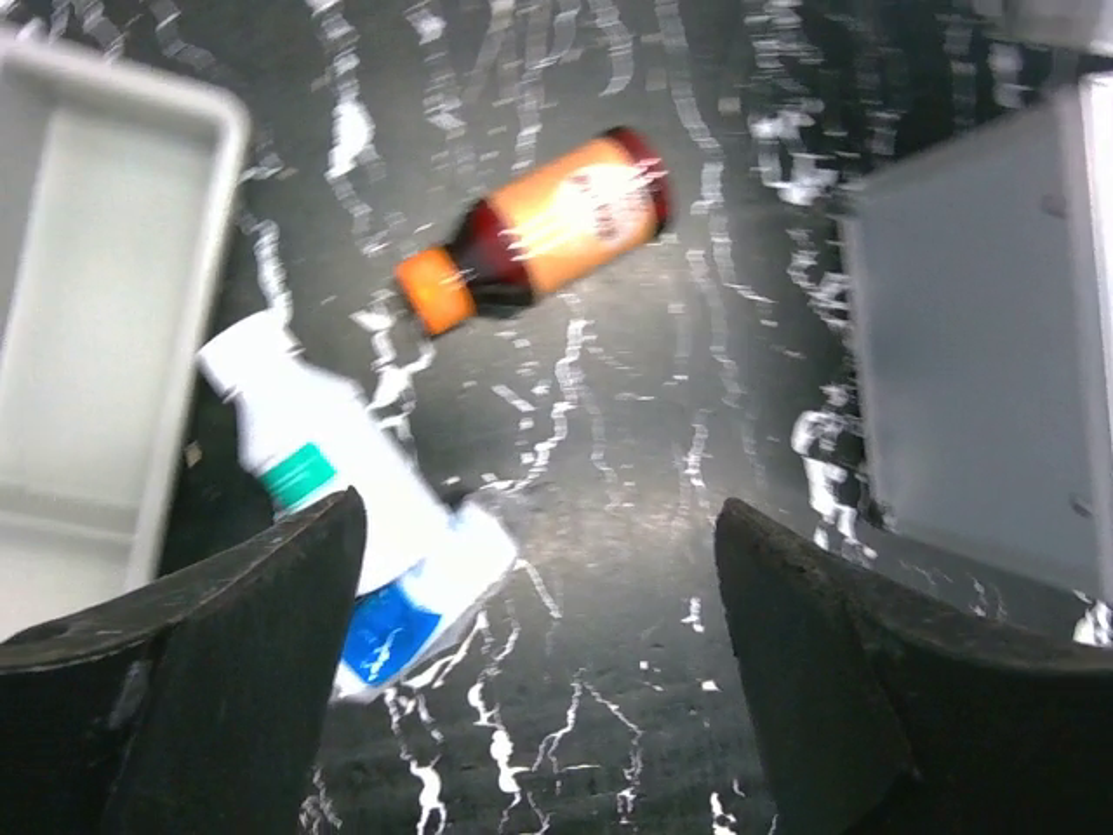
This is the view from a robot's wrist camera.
Operator: What's your best estimate of how long the amber medicine bottle at (581,209) is? Measure in centimetres. Tell me briefly.
Robot: Best guess, 10.2 centimeters.
Operator: What is the depth value of the amber medicine bottle at (581,209)? Measure in centimetres. Tell me briefly.
Robot: The amber medicine bottle at (581,209) sits about 23.5 centimeters away.
Operator: The white bottle at (310,439) and the amber medicine bottle at (581,209): distance? Measure in centimetres. Tell me briefly.
Robot: My estimate is 12.0 centimeters.
Operator: teleop here, will the amber medicine bottle at (581,209) fit between the pads at 8 centimeters open? (Y/N)
Robot: Y
